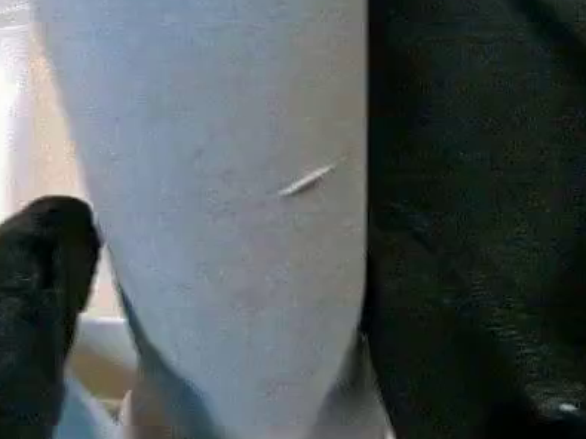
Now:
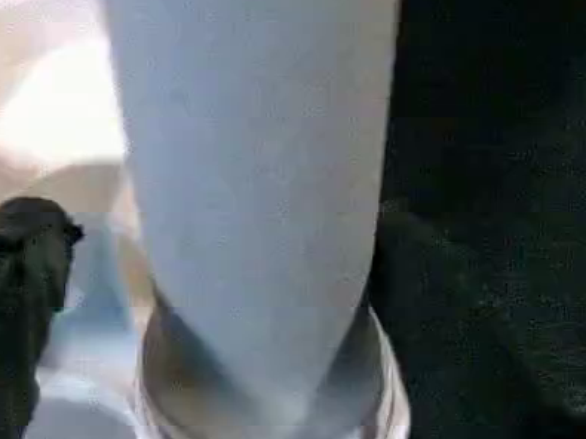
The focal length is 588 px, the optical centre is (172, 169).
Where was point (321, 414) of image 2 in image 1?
moved
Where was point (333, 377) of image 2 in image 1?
on the gripper
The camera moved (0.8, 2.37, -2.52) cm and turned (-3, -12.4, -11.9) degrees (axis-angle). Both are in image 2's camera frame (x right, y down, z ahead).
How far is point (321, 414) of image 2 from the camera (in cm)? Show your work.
In image 1: it moved, so can't triangulate
Depth by eye ≈ 8.2 cm
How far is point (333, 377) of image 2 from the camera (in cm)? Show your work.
In image 1: it moves with the camera, so can't triangulate
Depth by eye ≈ 8.1 cm
